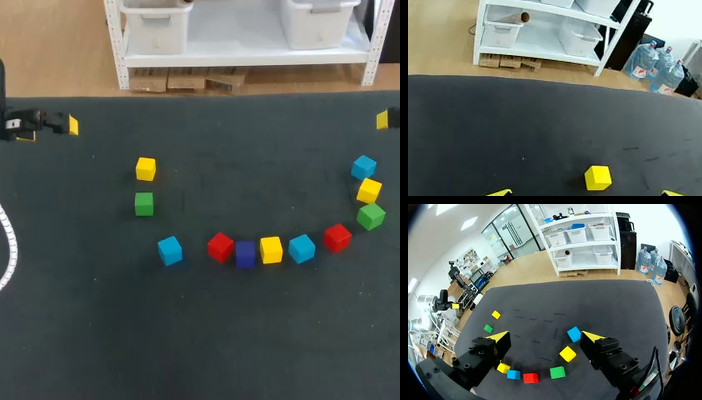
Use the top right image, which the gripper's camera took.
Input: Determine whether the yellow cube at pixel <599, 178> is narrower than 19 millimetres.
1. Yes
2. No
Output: 2. No
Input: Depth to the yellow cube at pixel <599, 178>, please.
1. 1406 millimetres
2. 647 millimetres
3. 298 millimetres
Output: 3. 298 millimetres
